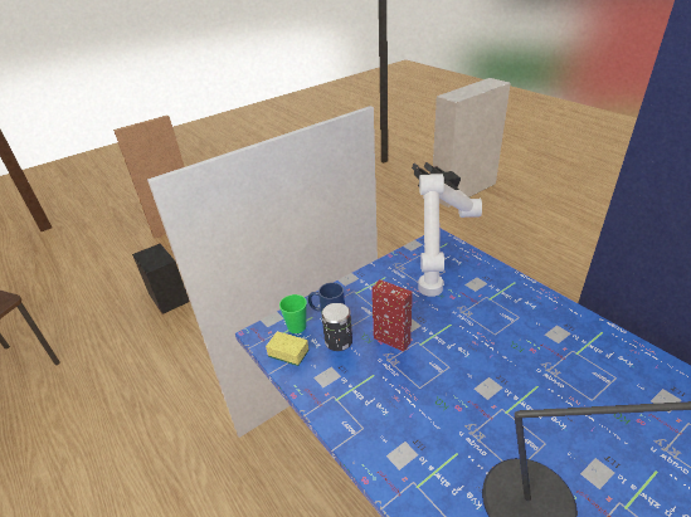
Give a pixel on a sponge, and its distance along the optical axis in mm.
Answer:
(287, 349), 1202 mm

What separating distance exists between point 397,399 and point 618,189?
114.9 centimetres

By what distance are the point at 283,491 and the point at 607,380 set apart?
1.332 m

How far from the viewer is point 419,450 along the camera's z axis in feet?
3.273

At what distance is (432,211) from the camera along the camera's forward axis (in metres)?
1.312

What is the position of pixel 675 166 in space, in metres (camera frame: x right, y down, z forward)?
(1.024, -0.285, 1.492)

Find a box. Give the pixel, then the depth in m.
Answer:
(392, 315), 1.173 m

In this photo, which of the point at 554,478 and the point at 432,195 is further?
the point at 432,195

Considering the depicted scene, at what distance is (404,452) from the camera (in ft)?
3.272

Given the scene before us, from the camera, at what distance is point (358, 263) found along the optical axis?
206.3cm

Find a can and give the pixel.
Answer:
(336,326)

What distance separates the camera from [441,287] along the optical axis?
1.378 meters

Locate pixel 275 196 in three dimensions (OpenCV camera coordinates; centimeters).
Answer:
(-24.1, -21.0, 164.1)

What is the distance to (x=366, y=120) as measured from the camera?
1.737 meters

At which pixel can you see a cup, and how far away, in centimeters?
(293,318), 125.8 centimeters

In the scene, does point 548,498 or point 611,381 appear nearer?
point 548,498

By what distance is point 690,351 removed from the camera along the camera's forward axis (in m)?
1.682

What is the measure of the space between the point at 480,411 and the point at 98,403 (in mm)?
1983

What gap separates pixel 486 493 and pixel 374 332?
477 mm

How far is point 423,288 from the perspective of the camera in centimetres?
138.1

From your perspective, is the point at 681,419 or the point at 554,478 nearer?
the point at 554,478
